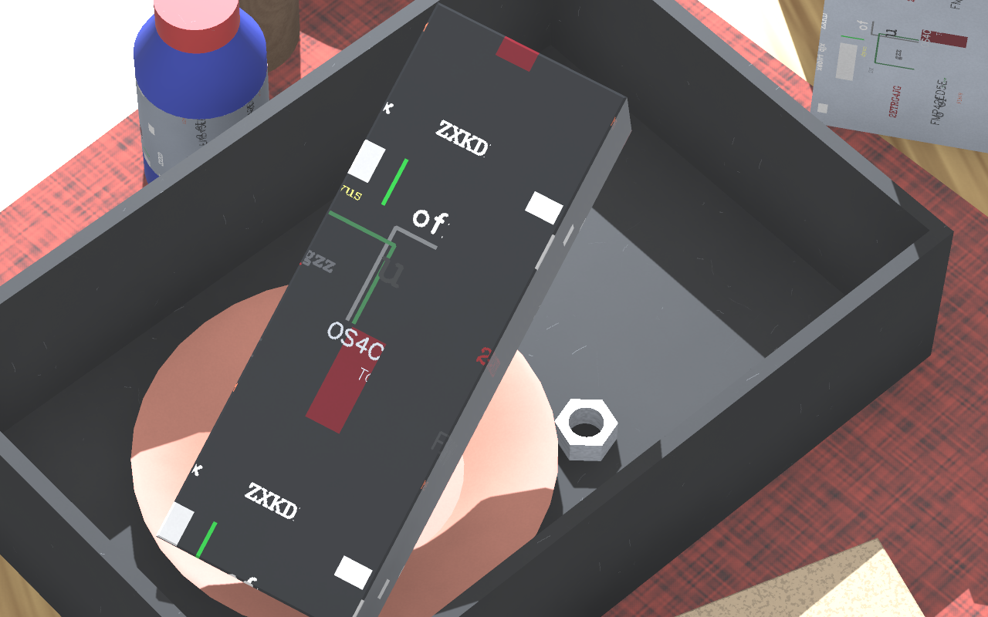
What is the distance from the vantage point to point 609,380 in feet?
4.58

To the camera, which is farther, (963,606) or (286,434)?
(963,606)

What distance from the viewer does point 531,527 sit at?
4.408 ft

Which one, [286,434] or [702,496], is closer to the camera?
[286,434]

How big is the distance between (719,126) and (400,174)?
7.53 inches

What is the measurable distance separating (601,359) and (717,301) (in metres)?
0.05

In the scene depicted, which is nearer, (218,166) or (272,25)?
(218,166)

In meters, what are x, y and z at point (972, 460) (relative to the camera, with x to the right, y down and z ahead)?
(0.169, 0.054, 1.384)

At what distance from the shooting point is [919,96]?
1.44m

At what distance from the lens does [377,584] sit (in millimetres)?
1265

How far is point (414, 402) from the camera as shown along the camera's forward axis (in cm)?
125.8

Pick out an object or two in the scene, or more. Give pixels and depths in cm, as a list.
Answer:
- box [400,321]: 126.1 cm
- bottle [195,77]: 138.2 cm

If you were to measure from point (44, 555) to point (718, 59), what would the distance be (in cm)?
29.7

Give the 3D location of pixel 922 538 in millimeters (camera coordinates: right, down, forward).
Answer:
(149, 80, 1365)

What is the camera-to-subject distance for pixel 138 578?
49.74 inches

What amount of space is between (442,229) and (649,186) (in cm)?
19.9

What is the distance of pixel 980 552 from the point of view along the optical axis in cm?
136.2

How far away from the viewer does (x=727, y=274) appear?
142.5cm
